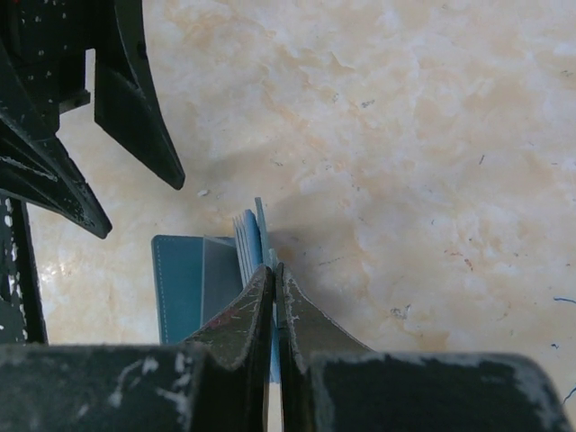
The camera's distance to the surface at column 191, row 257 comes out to 24.6 cm.
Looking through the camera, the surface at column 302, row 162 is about 29.7 cm away.
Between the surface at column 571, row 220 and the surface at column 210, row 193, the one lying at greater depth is the surface at column 210, row 193.
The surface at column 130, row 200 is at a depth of 32.8 cm.
